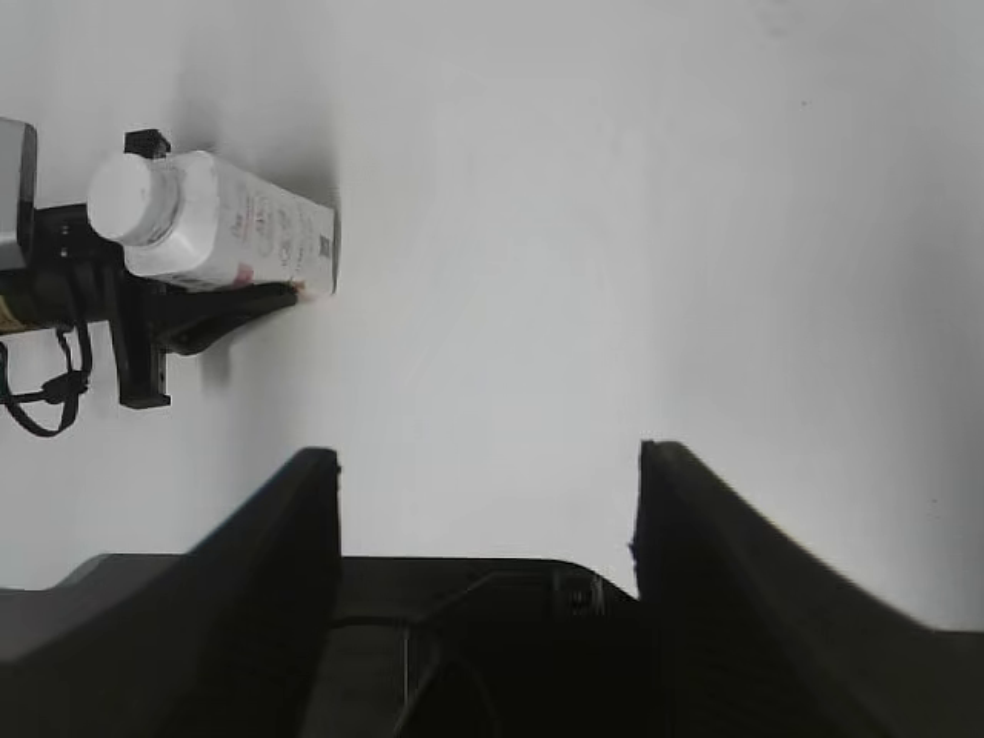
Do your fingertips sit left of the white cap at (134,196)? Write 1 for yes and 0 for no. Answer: 0
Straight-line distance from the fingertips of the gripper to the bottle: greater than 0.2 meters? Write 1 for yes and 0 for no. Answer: 1
